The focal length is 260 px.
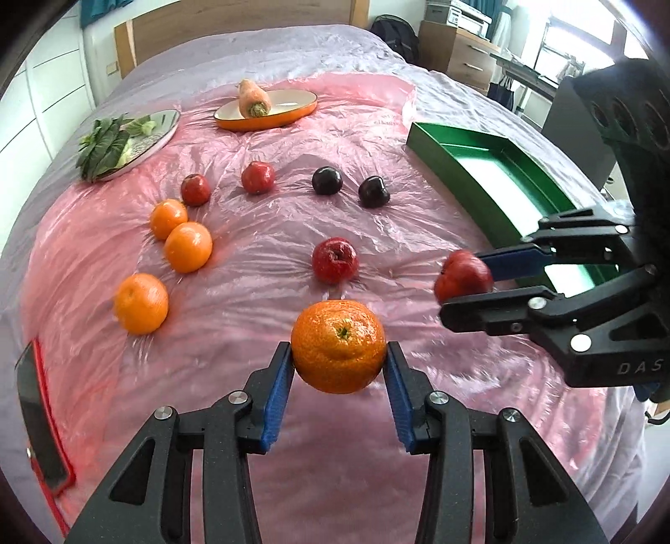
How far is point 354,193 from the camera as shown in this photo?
0.226 m

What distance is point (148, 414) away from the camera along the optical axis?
11.6cm

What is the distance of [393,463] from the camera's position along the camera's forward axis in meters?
0.117

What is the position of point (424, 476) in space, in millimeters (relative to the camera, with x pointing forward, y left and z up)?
(113, -52, -113)

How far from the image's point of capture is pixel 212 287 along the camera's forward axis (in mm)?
171

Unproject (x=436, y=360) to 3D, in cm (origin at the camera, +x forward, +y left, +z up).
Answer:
(15.1, -6.4, -5.0)

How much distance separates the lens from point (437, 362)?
0.493ft

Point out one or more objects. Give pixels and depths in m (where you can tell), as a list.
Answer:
- pale plate (143, 142): 0.311 m
- bed (260, 46)
- pink plastic sheet (377, 234): 0.201 m
- carrot (252, 98): 0.288 m
- orange-rimmed dish (287, 105): 0.339 m

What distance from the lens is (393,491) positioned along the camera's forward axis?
4.25 inches

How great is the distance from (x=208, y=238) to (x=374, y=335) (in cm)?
15.1

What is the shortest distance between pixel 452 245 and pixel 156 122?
0.534 metres

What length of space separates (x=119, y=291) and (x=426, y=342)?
218 millimetres

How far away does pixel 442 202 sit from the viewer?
232 mm

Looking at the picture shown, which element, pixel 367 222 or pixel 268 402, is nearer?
pixel 268 402

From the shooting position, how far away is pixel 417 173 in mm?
254

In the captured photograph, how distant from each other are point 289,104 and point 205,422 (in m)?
0.436

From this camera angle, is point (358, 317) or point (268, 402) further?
point (358, 317)

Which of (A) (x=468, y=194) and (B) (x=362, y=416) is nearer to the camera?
(B) (x=362, y=416)
